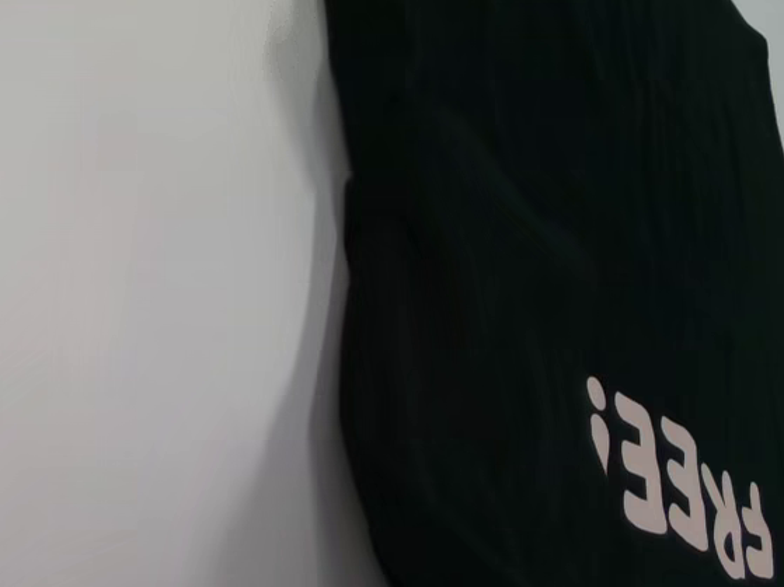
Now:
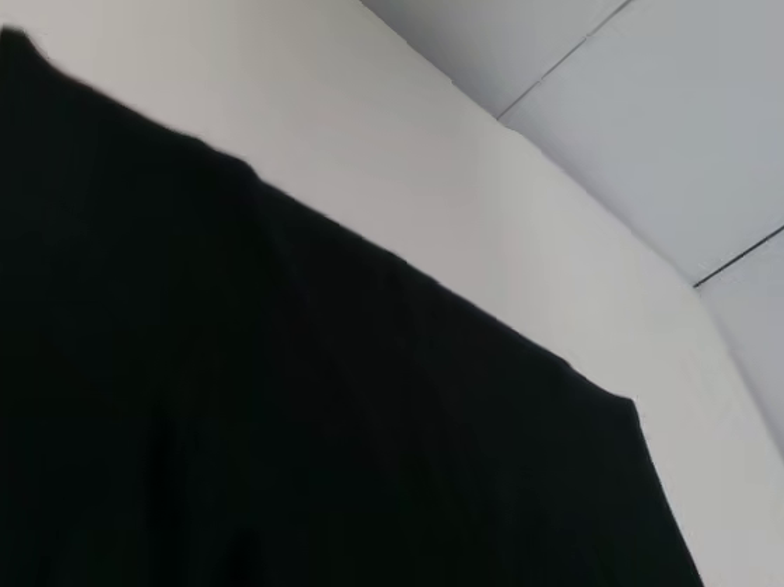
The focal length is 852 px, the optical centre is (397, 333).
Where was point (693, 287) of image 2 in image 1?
out of view
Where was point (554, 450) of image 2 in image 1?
[724, 143]
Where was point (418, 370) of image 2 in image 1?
[632, 25]
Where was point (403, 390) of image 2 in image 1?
[621, 37]
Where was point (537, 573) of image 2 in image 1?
[705, 234]
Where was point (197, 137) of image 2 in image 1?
out of view
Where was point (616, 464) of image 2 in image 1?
[767, 177]
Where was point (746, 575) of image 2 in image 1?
out of view
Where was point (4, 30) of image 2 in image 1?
out of view
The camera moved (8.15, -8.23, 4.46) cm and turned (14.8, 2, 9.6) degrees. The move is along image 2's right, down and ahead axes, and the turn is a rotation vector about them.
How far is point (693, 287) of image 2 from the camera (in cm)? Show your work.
Match in image 1: out of view, so can't triangulate
Depth by eye ≈ 112.0 cm
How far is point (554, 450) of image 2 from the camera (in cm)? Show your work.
Match in image 1: (724, 143)
Lens distortion: small
With the camera's turn undone = (724, 143) rotated by (-14.8, -2, -9.6) degrees = (664, 319)
Disparity in y = 319 − 450 = -131 px
Pixels from centre = 319 − 333 = -14 px
Depth = (focal length × move down − pixels from centre × move ahead) ÷ disparity = (852 × (-8.23) − (-14) × 4.46) ÷ (-131) = (-7011.96 − (-62.44)) ÷ (-131) = -6949.52 ÷ (-131) = 53.0 cm
